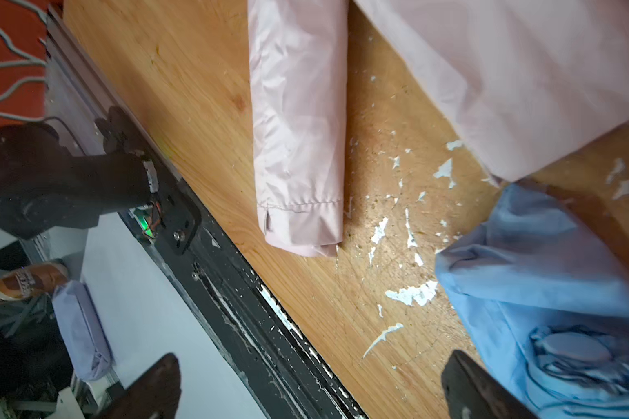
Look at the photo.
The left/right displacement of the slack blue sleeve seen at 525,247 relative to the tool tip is 10.0 centimeters right.
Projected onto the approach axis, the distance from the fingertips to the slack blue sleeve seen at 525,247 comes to 4.8 centimeters.
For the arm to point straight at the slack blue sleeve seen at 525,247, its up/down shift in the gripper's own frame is 1.5 centimeters up.
